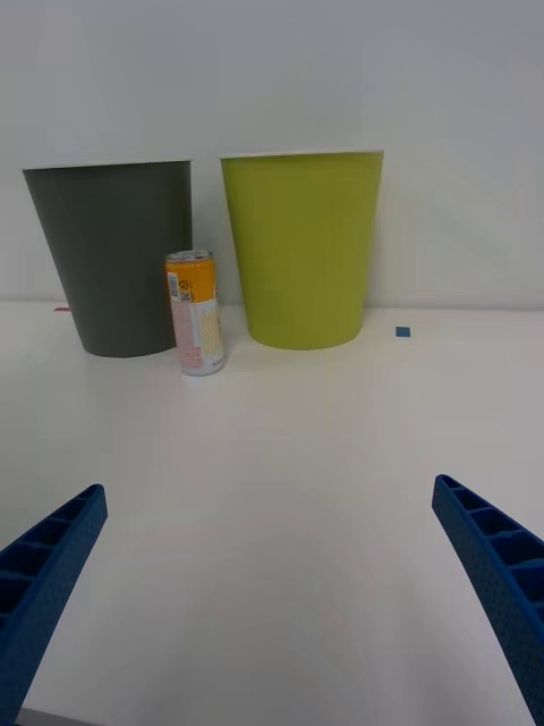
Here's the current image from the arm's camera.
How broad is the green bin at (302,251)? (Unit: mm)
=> I'd put it at 170 millimetres.
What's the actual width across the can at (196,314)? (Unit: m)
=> About 0.049 metres across.
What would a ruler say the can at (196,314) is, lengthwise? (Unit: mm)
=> Somewhere around 139 millimetres.
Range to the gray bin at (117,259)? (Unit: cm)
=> 50.9 centimetres or so.
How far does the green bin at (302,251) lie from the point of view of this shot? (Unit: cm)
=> Approximately 50.9 centimetres.
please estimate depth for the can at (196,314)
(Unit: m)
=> That's 0.480 metres.
